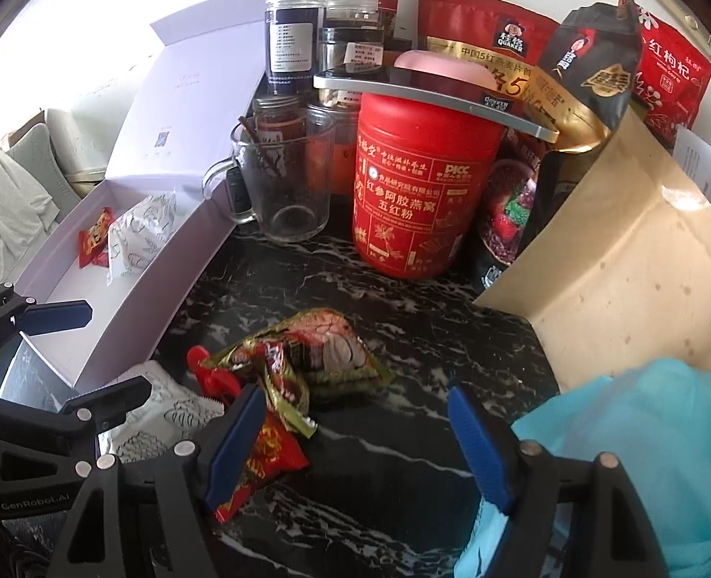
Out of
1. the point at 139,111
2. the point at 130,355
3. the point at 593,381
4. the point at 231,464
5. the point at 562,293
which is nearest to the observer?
the point at 231,464

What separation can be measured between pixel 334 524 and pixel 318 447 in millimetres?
53

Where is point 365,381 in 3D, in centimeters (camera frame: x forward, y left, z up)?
(17.4, -0.6, -5.6)

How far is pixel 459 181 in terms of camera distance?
0.176 metres

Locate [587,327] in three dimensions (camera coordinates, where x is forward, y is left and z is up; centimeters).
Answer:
(17.3, -17.4, -2.6)

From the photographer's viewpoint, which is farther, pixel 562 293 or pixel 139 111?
pixel 139 111

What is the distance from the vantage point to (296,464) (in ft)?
0.473

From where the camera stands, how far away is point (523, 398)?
0.194 metres

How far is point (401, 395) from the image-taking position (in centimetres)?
19.6

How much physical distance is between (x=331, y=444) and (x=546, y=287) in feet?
0.663

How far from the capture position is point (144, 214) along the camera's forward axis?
0.697 feet

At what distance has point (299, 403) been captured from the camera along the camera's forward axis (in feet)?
0.475

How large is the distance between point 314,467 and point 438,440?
0.275ft

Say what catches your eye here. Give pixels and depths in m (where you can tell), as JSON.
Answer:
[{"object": "worktop", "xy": [408, 320], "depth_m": 0.235}, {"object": "thin blue plastic bag", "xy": [651, 456]}]

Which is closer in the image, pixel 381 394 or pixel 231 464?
pixel 231 464

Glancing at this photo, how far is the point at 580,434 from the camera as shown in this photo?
3.34 inches

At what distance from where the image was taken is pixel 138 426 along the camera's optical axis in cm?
12.1

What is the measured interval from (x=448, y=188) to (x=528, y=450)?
0.160 m
